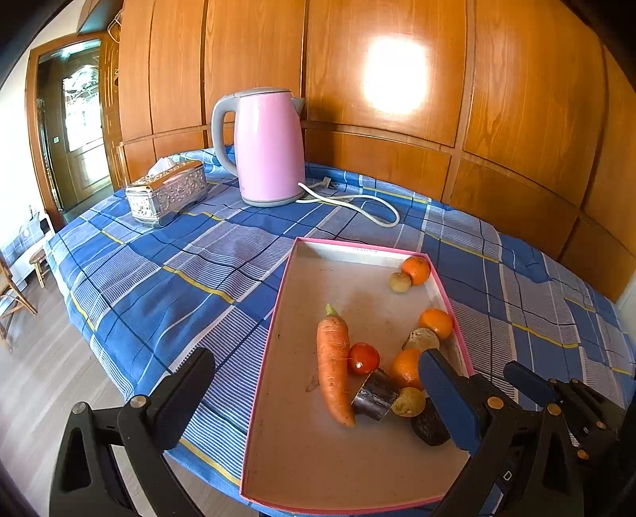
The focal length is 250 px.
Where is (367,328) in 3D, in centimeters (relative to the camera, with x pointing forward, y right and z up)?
(25.3, 5.5, -5.5)

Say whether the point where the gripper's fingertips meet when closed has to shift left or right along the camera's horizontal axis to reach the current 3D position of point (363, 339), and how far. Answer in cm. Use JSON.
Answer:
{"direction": "right", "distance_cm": 4.9}

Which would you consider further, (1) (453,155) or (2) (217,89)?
(2) (217,89)

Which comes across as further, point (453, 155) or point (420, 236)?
point (453, 155)

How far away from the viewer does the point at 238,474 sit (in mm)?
140

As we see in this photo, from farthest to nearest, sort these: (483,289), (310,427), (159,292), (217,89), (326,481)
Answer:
(217,89), (483,289), (159,292), (310,427), (326,481)

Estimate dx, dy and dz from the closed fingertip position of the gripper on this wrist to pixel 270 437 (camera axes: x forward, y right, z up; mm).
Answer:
(29, -35, -91)

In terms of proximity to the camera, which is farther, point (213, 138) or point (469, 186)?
point (469, 186)

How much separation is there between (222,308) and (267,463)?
17.4 cm

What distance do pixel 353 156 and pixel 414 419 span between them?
558mm

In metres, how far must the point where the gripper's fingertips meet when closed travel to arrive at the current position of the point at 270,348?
0.09

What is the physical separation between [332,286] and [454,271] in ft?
0.69

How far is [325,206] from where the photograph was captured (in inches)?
19.00

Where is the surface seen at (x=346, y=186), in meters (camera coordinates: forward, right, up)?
(0.577, 0.077, 0.226)

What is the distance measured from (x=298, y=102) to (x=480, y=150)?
0.40 metres

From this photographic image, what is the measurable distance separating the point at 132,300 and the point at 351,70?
0.62 meters

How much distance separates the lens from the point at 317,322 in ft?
0.84

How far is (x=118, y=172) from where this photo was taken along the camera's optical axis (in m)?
1.04

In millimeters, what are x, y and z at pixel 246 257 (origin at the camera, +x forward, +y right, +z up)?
(341, -99, 29)

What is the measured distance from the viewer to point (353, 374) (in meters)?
0.21

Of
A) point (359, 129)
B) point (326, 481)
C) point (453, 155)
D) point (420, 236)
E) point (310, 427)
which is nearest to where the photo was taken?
point (326, 481)

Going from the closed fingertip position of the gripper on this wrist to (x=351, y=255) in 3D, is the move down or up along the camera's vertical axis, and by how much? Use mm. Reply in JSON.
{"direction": "up", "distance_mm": 64}

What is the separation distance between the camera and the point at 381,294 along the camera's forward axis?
0.961 feet

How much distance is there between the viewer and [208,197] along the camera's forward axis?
1.718 ft

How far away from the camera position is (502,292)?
31.9cm

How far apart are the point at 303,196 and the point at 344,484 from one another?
50.9 cm

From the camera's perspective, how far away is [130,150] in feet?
2.90
